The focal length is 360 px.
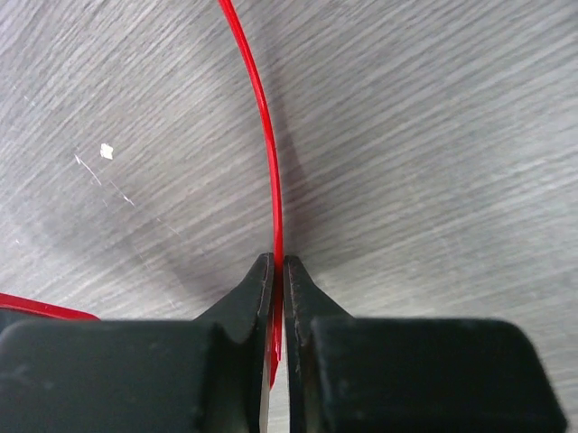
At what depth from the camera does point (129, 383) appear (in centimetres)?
3.0

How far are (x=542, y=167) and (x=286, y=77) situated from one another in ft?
0.294

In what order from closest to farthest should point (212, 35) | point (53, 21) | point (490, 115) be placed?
point (490, 115), point (212, 35), point (53, 21)

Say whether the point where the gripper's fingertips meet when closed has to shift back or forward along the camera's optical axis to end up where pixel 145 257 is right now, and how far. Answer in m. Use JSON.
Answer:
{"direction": "forward", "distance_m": 0.031}

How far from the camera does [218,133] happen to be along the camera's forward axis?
0.144m

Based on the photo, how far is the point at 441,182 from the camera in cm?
12.3

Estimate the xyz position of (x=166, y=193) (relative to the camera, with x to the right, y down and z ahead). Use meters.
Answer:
(-0.054, -0.012, 0.163)

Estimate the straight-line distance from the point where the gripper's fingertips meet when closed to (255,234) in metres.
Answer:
0.017

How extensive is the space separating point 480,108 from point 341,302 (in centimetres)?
9.0

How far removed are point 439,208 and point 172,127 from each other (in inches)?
4.37

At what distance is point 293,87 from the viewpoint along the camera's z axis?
0.128 m

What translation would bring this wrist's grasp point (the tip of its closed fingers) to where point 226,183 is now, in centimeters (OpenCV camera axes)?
(-2.2, -3.4, 0.1)

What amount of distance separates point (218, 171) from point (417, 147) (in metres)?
0.079

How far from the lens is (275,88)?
130 mm

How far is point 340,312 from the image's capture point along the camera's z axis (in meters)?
0.088

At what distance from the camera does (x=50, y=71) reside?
161 millimetres

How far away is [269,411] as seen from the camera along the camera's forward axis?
0.622ft

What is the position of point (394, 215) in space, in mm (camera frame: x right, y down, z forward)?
(41, -2, 132)

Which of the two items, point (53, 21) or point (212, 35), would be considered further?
point (53, 21)

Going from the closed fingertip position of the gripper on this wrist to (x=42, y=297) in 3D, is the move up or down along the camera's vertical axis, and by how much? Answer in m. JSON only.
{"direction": "down", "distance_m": 0.031}

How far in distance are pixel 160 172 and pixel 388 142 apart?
100 mm

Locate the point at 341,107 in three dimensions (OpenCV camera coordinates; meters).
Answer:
(0.020, -0.040, 0.125)

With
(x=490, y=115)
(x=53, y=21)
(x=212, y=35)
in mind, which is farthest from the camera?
(x=53, y=21)

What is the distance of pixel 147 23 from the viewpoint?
138mm

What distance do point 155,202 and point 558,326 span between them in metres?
0.170
